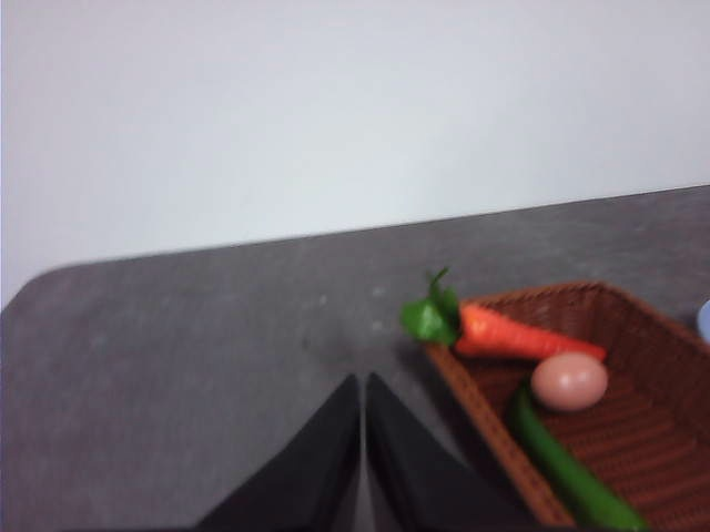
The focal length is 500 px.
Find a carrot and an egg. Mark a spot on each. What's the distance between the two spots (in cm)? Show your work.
Carrot: pixel (489, 331), depth ~ 41.0 cm
Egg: pixel (568, 381), depth ~ 37.5 cm
Offset across the image ~ 5.9 cm
Depth offset = 41.0 - 37.5 = 3.5 cm
Distance = sqrt(offset across the image**2 + depth offset**2) = sqrt(5.9**2 + 3.5**2) = 6.9 cm
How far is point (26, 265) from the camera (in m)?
0.712
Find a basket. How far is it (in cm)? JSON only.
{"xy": [641, 438], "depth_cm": 36.9}
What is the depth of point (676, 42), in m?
0.747
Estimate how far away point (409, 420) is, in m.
0.096
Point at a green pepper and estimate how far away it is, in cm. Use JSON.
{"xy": [590, 501], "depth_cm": 28.0}
